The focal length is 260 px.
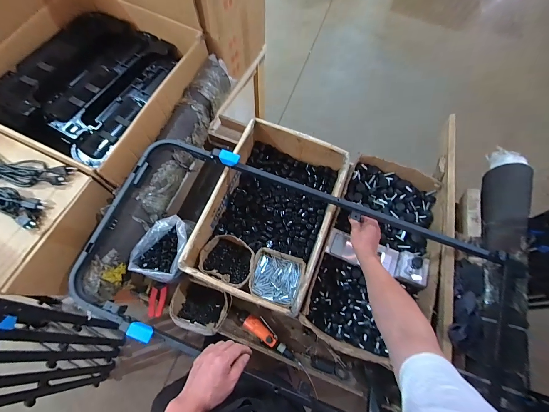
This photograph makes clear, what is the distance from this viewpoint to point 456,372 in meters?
0.379

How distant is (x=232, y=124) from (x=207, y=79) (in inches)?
9.41

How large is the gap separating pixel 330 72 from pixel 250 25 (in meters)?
0.888

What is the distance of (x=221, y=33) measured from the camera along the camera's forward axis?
0.894 m

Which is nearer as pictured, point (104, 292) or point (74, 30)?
point (104, 292)

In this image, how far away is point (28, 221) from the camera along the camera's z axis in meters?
0.663

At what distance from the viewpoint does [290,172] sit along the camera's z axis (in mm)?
954

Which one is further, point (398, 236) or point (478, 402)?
point (398, 236)

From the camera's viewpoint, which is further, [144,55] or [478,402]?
[144,55]

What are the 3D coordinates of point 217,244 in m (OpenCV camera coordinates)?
(-0.187, 0.126, 0.863)

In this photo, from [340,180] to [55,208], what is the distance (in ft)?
2.578

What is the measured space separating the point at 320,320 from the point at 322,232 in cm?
26.3

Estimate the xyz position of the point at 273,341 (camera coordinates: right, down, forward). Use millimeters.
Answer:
(-3, 412, 804)

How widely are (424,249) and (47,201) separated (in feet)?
3.505

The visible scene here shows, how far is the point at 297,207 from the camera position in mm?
893

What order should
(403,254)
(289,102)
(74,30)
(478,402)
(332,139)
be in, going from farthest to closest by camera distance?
(289,102)
(332,139)
(74,30)
(403,254)
(478,402)

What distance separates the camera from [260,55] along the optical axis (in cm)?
122.5

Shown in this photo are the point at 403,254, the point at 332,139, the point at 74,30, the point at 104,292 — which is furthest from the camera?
the point at 332,139

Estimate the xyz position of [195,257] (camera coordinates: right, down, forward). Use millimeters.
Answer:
(-234, 153, 779)

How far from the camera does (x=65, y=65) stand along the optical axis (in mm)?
889

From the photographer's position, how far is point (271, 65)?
81.41 inches

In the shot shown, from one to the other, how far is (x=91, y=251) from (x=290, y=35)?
1.998 metres

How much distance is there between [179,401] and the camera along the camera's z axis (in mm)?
483
